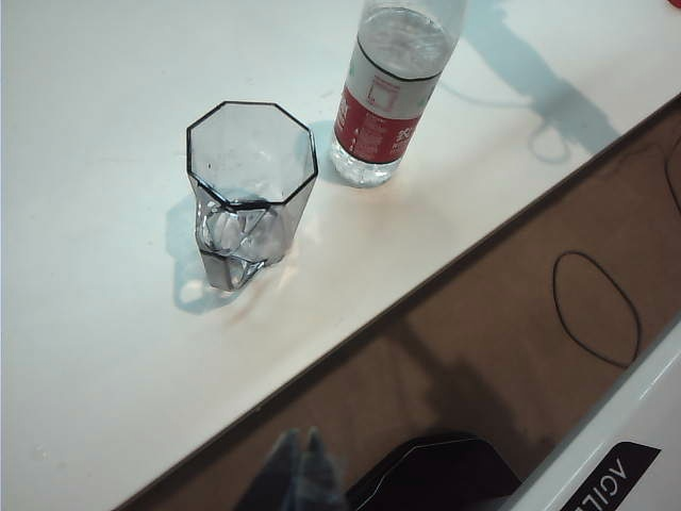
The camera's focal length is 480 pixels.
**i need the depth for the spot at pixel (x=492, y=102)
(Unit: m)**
~0.505 m

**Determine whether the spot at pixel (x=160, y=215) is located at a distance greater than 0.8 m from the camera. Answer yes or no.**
no

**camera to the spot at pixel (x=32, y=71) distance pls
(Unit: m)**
~0.410 m

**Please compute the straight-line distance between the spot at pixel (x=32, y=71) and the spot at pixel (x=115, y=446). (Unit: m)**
~0.320 m

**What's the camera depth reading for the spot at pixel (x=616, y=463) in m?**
~0.303 m

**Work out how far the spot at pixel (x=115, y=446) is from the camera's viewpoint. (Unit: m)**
~0.303 m

